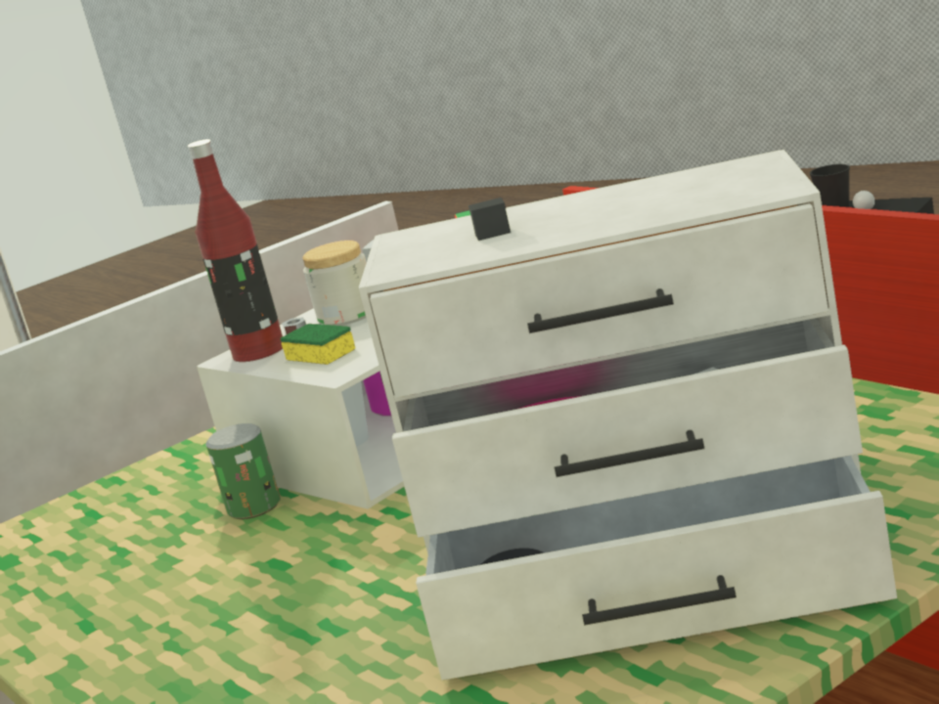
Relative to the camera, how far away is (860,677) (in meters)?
2.404

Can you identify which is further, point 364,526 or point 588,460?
point 364,526

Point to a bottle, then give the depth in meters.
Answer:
[234, 265], 1.973 meters

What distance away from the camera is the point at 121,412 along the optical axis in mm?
2456

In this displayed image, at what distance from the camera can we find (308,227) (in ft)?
20.666

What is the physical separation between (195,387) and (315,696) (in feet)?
3.684

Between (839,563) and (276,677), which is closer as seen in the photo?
(839,563)

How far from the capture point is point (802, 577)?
140.4 cm

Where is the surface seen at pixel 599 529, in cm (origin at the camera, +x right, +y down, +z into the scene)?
(14.2, 19.5, 161.6)

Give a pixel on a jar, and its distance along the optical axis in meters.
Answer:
[335,282], 2.053 meters

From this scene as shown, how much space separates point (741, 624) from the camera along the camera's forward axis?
142.3cm

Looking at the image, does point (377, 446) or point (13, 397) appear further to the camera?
point (13, 397)

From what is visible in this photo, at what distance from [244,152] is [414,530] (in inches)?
213.14

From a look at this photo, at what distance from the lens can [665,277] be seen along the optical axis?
1.470 m

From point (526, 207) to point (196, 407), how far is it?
1068 millimetres

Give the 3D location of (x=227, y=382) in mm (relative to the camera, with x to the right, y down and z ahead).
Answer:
(-331, 42, 2010)

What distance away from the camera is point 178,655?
1638 millimetres

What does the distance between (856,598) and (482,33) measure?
4.821 metres

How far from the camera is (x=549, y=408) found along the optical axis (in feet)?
4.700
